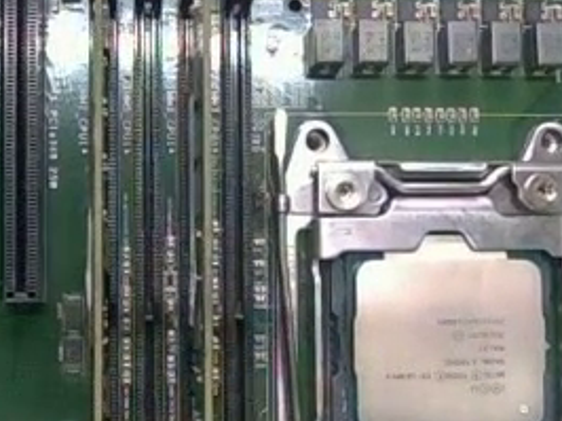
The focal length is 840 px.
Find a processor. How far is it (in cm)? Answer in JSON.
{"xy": [448, 348], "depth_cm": 18.7}
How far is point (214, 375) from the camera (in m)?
0.190
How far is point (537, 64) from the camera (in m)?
0.193
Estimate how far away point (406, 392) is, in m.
0.187
